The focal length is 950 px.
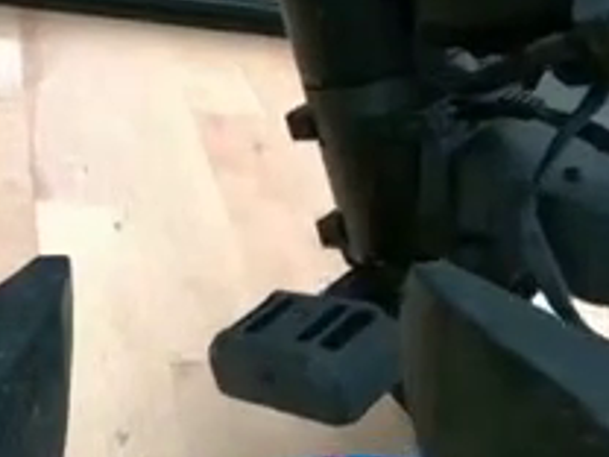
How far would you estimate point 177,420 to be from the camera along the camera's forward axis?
35.0cm

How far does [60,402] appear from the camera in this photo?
9.5 cm

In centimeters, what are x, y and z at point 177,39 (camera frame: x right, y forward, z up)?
(-8.4, 60.6, 12.3)

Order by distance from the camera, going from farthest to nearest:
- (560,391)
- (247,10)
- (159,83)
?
(247,10)
(159,83)
(560,391)

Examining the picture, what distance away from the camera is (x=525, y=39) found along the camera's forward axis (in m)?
0.246

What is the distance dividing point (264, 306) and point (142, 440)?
74 millimetres

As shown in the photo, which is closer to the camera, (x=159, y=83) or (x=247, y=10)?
(x=159, y=83)

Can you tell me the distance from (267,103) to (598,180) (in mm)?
314

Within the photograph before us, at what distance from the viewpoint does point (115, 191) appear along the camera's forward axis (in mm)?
449

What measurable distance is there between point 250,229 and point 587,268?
208mm

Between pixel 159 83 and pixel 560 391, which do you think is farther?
pixel 159 83

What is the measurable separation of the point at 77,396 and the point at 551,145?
0.611ft

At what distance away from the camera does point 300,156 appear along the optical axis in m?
0.529

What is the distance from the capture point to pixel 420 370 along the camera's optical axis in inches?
3.98

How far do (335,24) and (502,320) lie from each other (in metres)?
0.206

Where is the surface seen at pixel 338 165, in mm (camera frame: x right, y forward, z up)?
(9, 305, 20)

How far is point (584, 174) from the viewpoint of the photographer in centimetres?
28.1

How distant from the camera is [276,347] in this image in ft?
0.938

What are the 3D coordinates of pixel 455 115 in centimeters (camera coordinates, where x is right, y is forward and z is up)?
(4.3, 28.7, 3.4)

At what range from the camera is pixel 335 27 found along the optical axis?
11.15 inches

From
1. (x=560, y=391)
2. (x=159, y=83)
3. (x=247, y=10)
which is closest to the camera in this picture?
(x=560, y=391)
